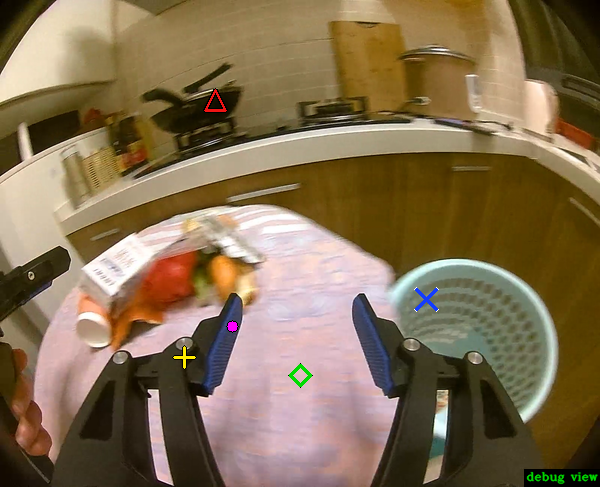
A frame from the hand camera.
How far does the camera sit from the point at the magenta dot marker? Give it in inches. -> Roughly 3.9in.
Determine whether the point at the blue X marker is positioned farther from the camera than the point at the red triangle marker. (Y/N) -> N.
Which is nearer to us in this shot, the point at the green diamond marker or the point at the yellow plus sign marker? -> The point at the yellow plus sign marker.
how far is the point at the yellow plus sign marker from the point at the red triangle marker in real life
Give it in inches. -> Roughly 26.1in.
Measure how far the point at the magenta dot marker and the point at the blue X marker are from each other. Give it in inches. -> Roughly 13.1in.
